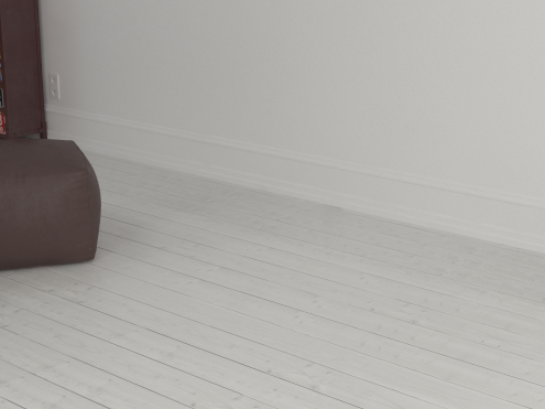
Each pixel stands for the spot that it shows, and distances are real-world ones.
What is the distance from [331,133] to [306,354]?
1.60m

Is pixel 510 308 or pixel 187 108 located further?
pixel 187 108

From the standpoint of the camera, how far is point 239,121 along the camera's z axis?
4.67 meters

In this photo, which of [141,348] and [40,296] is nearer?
[141,348]

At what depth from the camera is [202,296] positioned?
339 cm

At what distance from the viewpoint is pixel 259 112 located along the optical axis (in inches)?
180

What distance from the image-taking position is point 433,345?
3.03m

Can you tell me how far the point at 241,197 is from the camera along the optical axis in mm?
4525

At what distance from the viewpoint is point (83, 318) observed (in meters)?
3.20

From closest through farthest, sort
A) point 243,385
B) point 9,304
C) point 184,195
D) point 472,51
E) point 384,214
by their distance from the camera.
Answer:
point 243,385 → point 9,304 → point 472,51 → point 384,214 → point 184,195

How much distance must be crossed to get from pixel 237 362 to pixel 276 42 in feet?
6.37

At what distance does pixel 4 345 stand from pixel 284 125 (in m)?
1.93

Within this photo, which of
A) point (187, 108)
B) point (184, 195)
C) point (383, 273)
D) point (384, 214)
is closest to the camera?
point (383, 273)

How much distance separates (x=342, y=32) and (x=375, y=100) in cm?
33

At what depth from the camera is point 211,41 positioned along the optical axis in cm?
466

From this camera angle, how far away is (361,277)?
3.58 m

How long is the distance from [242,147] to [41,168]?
1.33 m

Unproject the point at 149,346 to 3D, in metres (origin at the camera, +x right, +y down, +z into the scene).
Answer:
(-0.38, 0.44, 3.00)

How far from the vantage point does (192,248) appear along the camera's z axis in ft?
12.6

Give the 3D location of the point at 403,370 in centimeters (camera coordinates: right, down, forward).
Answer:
(38, 48, 286)

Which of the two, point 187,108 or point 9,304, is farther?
point 187,108

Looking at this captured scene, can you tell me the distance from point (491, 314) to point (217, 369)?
0.98m

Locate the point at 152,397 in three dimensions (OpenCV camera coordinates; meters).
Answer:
(-0.33, 0.53, 2.69)
